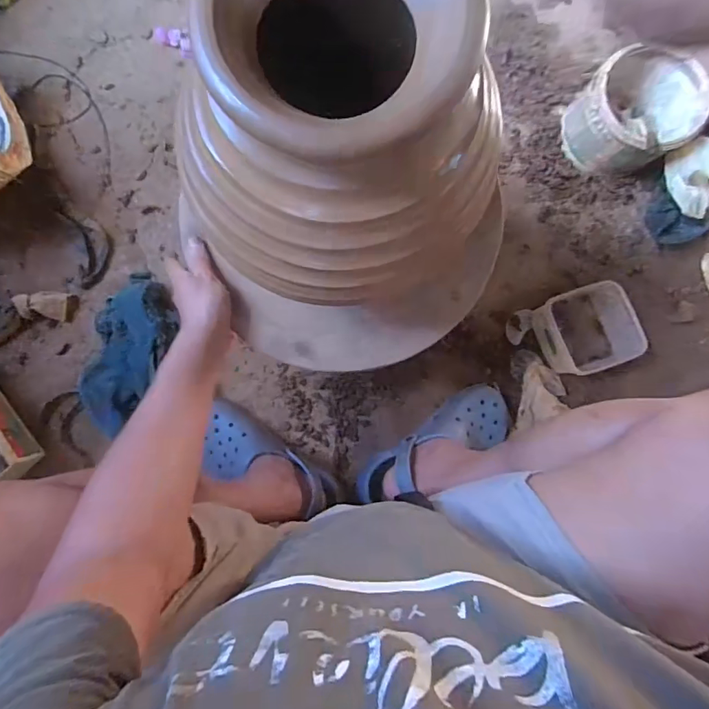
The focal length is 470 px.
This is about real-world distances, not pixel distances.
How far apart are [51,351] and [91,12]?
0.673 metres

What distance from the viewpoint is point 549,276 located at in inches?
34.79

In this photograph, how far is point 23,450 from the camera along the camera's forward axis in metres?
0.756

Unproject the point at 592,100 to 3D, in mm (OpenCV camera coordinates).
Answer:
(385, -419, 752)

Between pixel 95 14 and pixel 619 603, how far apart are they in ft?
3.972

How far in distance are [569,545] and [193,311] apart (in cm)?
43.1

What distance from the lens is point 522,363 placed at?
841 mm

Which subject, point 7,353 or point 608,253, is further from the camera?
point 608,253

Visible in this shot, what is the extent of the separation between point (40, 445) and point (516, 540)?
762 mm

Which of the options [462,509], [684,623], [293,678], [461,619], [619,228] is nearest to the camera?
[293,678]

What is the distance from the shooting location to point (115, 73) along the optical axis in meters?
0.826

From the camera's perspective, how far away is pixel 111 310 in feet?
2.519

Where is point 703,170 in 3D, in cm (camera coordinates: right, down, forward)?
(55.7, -30.2, 76.7)

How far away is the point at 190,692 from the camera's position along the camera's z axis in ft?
0.773

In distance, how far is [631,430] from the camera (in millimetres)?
436

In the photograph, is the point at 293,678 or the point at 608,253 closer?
the point at 293,678

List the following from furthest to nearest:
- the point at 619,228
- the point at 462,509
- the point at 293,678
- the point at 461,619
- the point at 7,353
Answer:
the point at 619,228, the point at 7,353, the point at 462,509, the point at 461,619, the point at 293,678

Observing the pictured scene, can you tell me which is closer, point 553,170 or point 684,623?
point 684,623

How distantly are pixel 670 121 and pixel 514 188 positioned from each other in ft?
0.898

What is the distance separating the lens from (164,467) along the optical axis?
17.47 inches

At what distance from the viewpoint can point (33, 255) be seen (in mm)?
860

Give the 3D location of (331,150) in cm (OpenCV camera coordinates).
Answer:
(-1.4, -12.4, 27.0)

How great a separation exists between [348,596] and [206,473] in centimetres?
50.4
